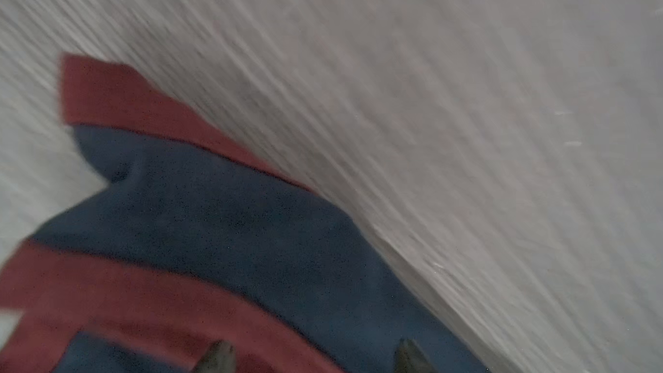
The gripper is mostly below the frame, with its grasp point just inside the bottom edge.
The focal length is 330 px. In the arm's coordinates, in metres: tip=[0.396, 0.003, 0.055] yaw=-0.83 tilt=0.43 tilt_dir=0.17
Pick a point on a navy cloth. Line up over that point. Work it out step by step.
Navy cloth: at (192, 214)
Spot straight below the gripper: (281, 307)
Gap right in the image ≈ -0.032 m
Gap up in the image ≈ 0.036 m
Image right, in the arm's axes = (cos(yaw), sin(yaw)) = (cos(-0.83), sin(-0.83)) = (0.675, -0.738)
Image up, in the arm's axes = (-sin(yaw), cos(yaw)) = (0.738, 0.675)
Move = gap right · image right + gap up · image up = -0.032 · (0.675, -0.738) + 0.036 · (0.738, 0.675) = (0.005, 0.048) m
Goal = tip + move = (0.396, 0.003) + (0.005, 0.048) = (0.401, 0.051) m
Distance to move = √(0.005² + 0.048²) = 0.048 m
Lined up before the move (within 0.02 m)? 0.048 ≥ 0.02, so no
